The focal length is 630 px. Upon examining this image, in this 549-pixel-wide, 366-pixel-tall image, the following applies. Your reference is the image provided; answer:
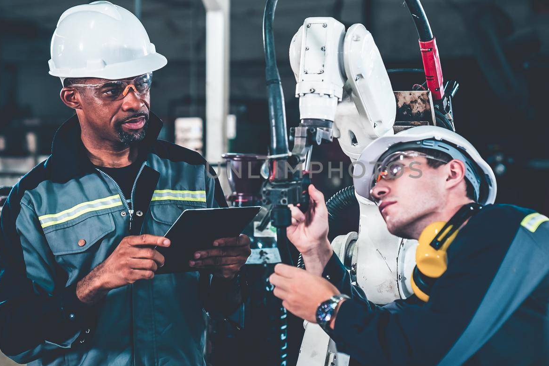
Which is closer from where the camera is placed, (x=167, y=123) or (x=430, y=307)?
(x=430, y=307)

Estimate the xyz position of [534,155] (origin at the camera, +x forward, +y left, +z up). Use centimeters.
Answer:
(957, -403, 42)

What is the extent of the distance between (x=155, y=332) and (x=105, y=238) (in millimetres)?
273

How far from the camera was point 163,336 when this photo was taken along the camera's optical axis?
166cm

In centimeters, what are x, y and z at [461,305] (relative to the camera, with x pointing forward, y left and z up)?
(126, -38, -25)

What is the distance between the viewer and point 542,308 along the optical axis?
4.39ft

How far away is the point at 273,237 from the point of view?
2452 mm

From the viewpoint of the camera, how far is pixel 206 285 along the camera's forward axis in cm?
179

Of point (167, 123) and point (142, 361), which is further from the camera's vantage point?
point (167, 123)

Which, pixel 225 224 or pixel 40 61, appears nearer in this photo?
pixel 225 224

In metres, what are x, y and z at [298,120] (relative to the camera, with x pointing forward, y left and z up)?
(10.57, -0.40, 1.04)

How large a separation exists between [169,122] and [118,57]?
970cm

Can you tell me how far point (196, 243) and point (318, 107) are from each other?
0.47 meters

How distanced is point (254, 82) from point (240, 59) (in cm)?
50

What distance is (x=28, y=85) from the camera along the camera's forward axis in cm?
1314

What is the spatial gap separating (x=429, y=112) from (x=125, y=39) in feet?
3.06

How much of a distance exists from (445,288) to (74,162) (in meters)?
0.99

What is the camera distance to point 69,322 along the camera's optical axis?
152cm

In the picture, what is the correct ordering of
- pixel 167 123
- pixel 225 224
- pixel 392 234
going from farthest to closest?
pixel 167 123
pixel 392 234
pixel 225 224

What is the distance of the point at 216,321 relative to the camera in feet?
7.66

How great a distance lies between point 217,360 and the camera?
2.34m

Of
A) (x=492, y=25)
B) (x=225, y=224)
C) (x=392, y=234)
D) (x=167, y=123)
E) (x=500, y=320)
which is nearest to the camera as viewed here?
(x=500, y=320)

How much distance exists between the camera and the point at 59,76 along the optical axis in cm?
178
